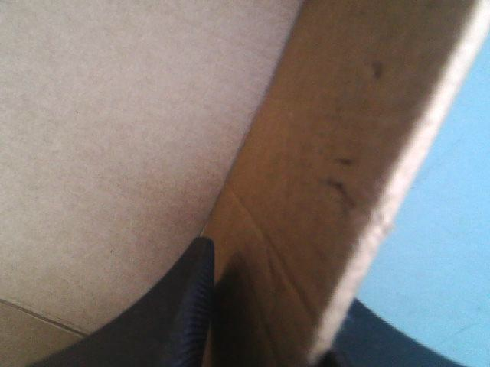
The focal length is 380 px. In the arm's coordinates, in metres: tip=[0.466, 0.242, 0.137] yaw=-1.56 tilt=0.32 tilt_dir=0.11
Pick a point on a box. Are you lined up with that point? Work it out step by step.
Box: at (276, 276)
Where the gripper would land: (248, 265)
Gap right in the image ≈ 0.006 m
Gap up in the image ≈ 0.009 m, after correcting for the viewing angle (in raw pixels, the point is below the landing spot)
Image right, in the arm's axes = (cos(yaw), sin(yaw)) = (cos(-1.56), sin(-1.56)) = (0.011, -1.000)
Image up, in the arm's axes = (-sin(yaw), cos(yaw)) = (1.000, 0.011)
Move = gap right * image right + gap up * image up = 0.006 * (0.011, -1.000) + 0.009 * (1.000, 0.011) = (0.009, -0.006) m
Goal = tip + move = (0.466, 0.242) + (0.009, -0.006) = (0.475, 0.236) m
Length of the move = sqrt(0.009^2 + (-0.006)^2) = 0.011 m
Lined up (within 0.02 m)? 0.011 < 0.02, so yes
